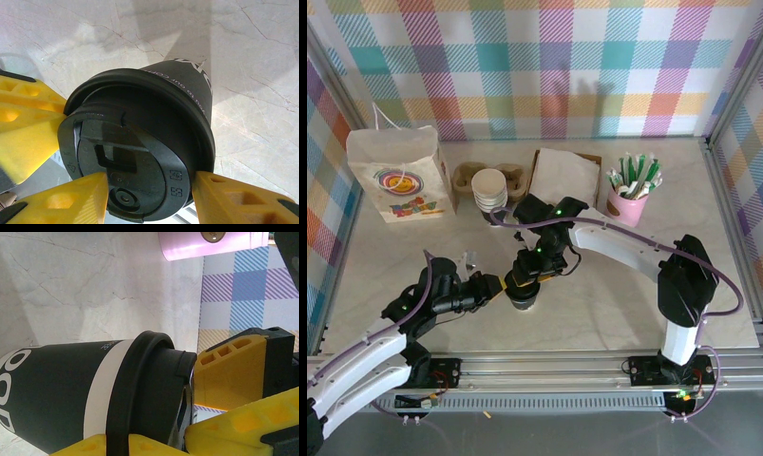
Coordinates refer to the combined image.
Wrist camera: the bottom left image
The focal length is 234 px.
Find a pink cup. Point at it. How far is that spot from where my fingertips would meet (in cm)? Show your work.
Where the fingertips would meet: pixel (117, 447), depth ≈ 9.3 cm
Pink cup: pixel (213, 237), depth ≈ 35.0 cm
Forward = object depth - fingertip depth = 35.0 - 9.3 = 25.7 cm
Right of the fingertips ≈ 14.9 cm
Down from the fingertips ≈ -22.1 cm
Straight-line distance = √(forward² + right² + down²) = √(25.7² + 14.9² + (-22.1)²) = 37.0 cm
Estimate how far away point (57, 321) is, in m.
0.209
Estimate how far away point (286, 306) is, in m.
0.646
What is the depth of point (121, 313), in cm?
30.3
